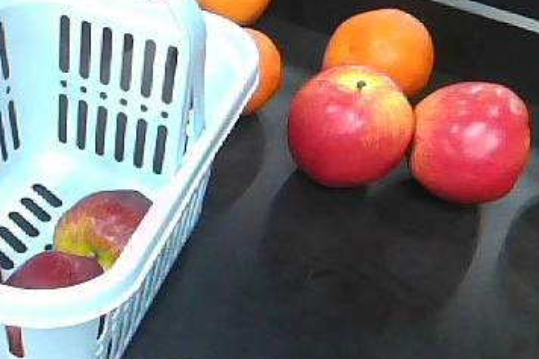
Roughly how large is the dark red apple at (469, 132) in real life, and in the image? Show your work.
Actual size ≈ 8.7 cm
Edges: (469, 82), (469, 203)
Size in pixels = 203 - 82 = 121 px
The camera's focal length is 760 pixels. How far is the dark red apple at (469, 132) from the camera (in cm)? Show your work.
Depth = focal length × actual size / size in pixels = 760 × 8.7 / 121 = 54.6 cm
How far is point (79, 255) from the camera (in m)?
0.453
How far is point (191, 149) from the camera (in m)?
0.388
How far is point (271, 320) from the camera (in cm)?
48.8
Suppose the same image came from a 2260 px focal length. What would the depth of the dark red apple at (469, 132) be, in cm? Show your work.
Depth = focal length × actual size / size in pixels = 2260 × 8.7 / 121 = 162.5 cm
